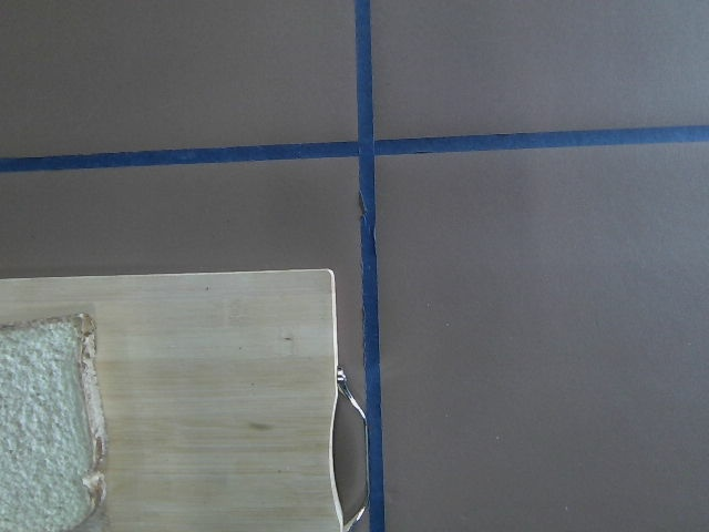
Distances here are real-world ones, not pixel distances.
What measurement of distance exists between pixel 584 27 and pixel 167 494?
15.99 inches

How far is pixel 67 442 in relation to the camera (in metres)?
0.332

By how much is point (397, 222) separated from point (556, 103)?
12.9 centimetres

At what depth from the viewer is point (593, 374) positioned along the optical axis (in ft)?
1.081

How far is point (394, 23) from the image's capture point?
0.341 m

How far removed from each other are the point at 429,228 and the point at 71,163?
24.9 centimetres

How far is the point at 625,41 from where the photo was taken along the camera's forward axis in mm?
332

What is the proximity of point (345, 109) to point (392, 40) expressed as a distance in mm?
55

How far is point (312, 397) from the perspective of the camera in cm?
32.5

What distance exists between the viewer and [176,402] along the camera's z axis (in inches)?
12.98

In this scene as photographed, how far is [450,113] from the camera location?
1.108 ft

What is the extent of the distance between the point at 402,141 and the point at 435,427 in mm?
189

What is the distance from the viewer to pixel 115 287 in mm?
335

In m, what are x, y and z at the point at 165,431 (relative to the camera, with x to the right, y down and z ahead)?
(-0.122, 0.108, 0.330)

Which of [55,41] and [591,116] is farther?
[55,41]

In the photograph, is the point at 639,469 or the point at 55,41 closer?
the point at 639,469

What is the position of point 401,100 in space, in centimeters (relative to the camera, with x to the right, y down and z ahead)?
(3.0, -10.9, 34.0)

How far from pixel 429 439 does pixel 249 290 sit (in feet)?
0.497

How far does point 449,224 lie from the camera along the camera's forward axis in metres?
0.337

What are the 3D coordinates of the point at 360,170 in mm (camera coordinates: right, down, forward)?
(3, -63, 341)
